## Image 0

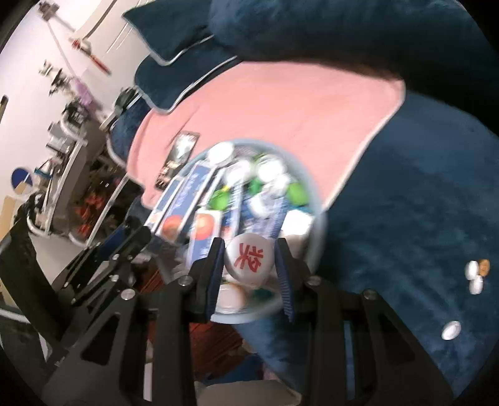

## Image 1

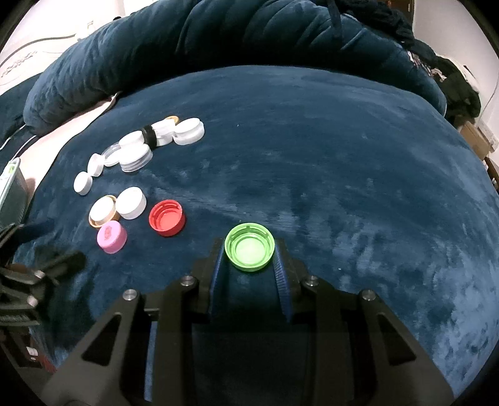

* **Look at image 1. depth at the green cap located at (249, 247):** 123 mm
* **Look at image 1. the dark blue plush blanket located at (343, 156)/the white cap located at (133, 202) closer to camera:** The white cap
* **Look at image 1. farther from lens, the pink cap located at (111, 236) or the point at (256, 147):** The point at (256, 147)
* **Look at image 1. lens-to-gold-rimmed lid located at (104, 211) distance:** 144 mm
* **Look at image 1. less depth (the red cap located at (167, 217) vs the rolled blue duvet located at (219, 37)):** The red cap
